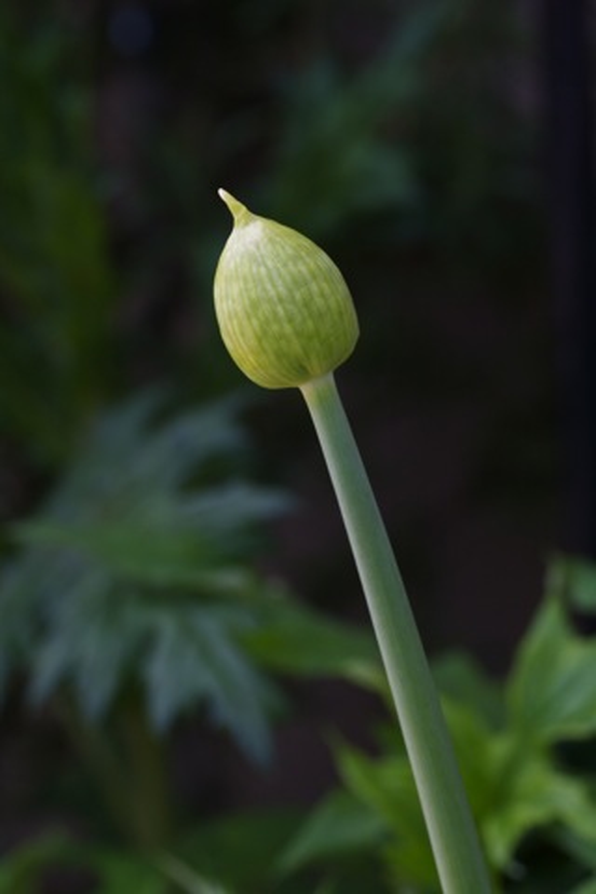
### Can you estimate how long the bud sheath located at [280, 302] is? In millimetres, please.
Roughly 50 mm.

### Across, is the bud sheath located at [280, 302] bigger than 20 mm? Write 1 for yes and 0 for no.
1

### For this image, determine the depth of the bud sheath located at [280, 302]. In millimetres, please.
Roughly 558 mm.

